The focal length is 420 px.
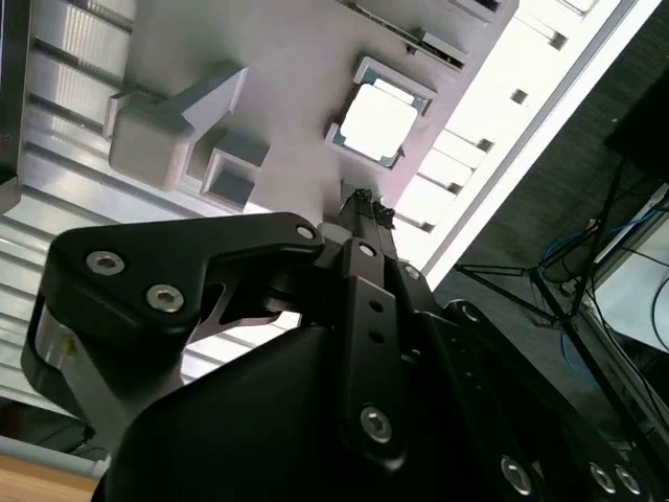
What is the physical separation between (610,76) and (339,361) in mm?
1276

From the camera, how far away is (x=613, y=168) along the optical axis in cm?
116.9

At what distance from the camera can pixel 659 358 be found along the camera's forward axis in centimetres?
146.3

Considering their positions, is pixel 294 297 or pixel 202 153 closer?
pixel 294 297

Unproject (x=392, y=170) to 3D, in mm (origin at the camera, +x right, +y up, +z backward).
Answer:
(43, 57, -302)

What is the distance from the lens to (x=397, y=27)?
10.21 inches

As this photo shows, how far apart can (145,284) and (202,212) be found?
11.46 inches

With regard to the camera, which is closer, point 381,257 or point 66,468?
point 381,257

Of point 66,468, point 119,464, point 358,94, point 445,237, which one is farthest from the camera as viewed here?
point 66,468

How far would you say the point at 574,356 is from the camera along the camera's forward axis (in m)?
1.560

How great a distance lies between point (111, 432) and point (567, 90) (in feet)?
1.083

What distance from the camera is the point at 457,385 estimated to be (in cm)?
8.0

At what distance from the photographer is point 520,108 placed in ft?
0.969

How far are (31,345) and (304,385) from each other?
55 millimetres

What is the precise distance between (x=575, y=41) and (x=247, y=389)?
31.3 centimetres

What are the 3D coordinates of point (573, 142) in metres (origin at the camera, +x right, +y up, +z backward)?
(0.662, 0.292, -1.131)

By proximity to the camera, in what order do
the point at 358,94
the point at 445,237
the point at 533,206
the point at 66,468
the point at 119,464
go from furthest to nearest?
the point at 533,206 > the point at 66,468 > the point at 445,237 > the point at 358,94 > the point at 119,464

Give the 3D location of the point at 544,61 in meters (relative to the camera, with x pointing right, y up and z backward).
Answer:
(0.143, 0.127, -0.278)

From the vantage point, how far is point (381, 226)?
159 millimetres

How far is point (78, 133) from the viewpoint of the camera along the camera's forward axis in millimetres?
315

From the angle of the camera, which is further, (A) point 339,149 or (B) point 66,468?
(B) point 66,468

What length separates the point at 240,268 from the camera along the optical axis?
96 mm
